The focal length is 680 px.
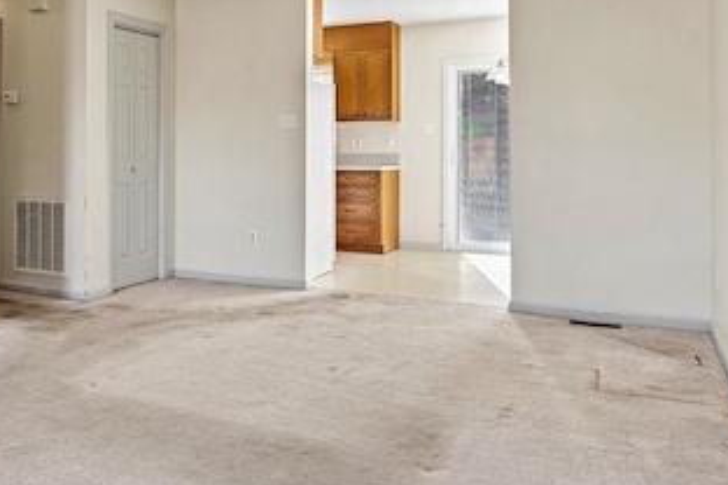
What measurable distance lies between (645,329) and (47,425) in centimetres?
343

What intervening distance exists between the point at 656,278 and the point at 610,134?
922 mm

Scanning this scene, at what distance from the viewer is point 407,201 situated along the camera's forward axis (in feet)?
25.3

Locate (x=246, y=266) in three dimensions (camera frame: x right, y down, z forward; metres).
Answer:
(-0.98, 0.19, 5.52)

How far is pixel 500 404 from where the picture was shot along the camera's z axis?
3091 millimetres

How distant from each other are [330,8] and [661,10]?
3010 millimetres

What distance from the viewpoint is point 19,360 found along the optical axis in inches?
133

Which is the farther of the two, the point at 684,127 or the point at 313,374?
the point at 684,127

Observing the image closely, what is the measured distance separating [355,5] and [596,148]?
2.80m

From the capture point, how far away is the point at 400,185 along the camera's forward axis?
7.69 m

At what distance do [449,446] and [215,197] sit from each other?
11.3ft

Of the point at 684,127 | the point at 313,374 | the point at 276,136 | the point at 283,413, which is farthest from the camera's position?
the point at 276,136

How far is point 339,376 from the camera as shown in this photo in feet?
11.1

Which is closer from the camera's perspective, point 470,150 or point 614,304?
point 614,304

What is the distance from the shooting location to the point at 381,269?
21.1ft

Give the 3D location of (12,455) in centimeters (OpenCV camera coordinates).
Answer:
(-124, 75, 235)

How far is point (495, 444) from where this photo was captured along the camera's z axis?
2.68 metres

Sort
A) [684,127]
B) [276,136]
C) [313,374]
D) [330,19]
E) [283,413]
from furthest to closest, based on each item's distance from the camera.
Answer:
[330,19]
[276,136]
[684,127]
[313,374]
[283,413]

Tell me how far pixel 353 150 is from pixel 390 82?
1.00 meters

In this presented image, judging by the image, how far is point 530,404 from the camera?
10.2 feet

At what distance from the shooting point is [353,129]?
25.4ft

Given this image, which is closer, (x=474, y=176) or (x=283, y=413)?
(x=283, y=413)

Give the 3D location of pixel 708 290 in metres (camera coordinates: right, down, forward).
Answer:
(2.00, 0.25, 4.42)
